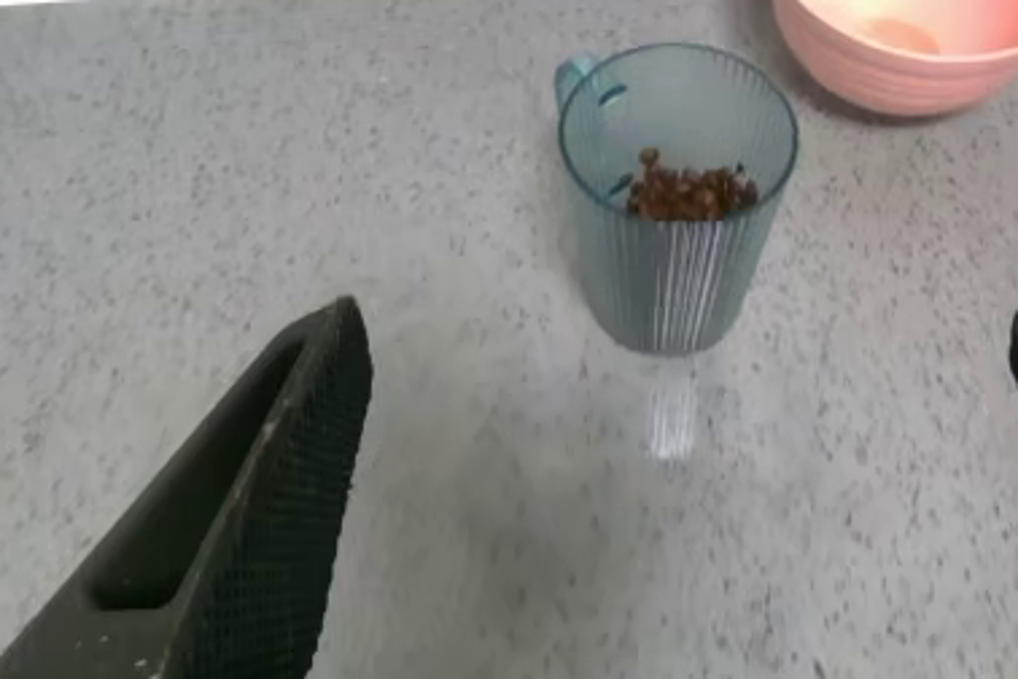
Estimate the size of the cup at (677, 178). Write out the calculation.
Real span ~ 12.7 cm
Edges: (677, 44), (677, 357)
Span in the image = 357 - 44 = 313 px
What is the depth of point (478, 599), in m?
0.34
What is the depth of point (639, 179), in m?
0.36
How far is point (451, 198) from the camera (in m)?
0.43
